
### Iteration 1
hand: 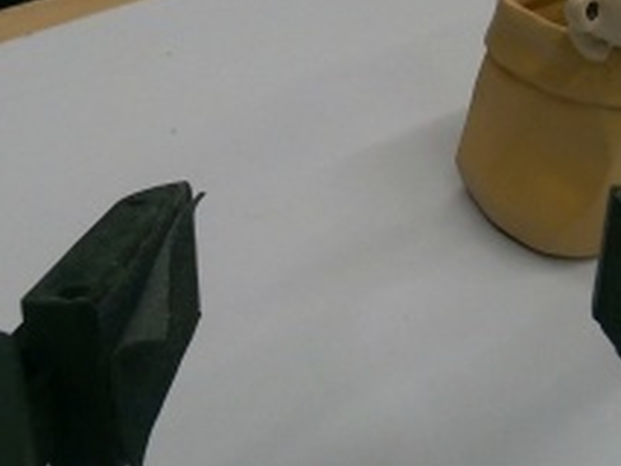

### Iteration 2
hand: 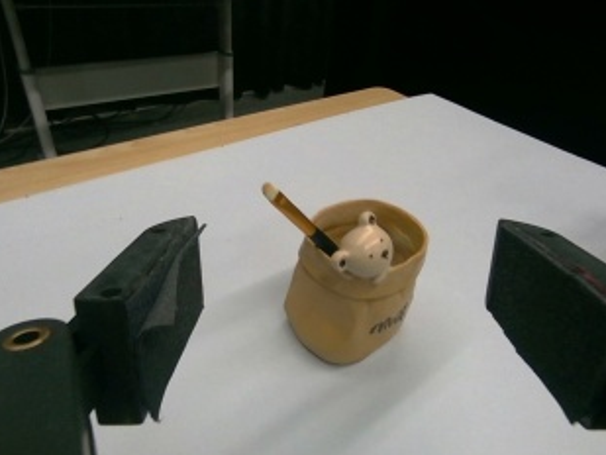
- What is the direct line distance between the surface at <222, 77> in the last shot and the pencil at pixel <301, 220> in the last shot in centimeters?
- 166.3 centimeters
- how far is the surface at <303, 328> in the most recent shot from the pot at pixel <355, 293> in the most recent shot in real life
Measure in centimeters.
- 5.2 centimeters
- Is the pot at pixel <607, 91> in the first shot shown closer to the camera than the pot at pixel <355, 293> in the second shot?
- Yes
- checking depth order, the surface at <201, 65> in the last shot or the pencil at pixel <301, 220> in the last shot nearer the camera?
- The pencil at pixel <301, 220> in the last shot
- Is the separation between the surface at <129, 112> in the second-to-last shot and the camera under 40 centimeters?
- Yes
